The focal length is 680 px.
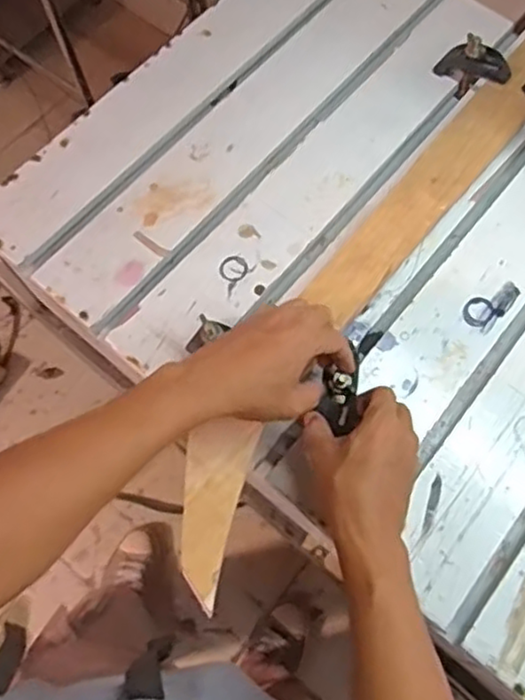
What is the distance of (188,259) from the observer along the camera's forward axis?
2.252 ft

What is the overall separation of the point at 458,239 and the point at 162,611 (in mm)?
947

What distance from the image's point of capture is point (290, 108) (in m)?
0.740

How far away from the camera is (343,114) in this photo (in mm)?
735

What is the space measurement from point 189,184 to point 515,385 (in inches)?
15.30

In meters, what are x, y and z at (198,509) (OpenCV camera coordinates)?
(-0.049, 0.123, 0.546)

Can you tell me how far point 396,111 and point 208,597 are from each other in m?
0.531

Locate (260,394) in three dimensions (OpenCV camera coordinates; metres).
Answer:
(-0.001, 0.032, 0.511)

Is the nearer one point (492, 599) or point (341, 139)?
point (492, 599)

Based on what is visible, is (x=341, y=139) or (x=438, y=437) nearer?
(x=438, y=437)

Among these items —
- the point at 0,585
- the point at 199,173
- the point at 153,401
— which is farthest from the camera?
the point at 199,173

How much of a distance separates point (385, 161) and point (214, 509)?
1.327ft

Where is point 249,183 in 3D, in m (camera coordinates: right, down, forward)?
(-0.014, -0.178, 0.713)

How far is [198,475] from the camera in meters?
0.561

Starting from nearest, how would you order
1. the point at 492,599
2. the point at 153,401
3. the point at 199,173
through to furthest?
the point at 153,401, the point at 492,599, the point at 199,173

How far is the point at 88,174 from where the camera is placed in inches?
28.49

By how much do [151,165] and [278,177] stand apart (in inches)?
5.40

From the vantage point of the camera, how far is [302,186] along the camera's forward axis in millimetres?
706

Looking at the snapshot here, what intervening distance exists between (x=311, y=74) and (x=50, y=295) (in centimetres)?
37.9

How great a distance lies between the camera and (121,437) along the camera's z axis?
1.467ft

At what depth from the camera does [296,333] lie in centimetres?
51.4

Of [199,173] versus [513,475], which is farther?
[199,173]

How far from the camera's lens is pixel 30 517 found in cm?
40.4
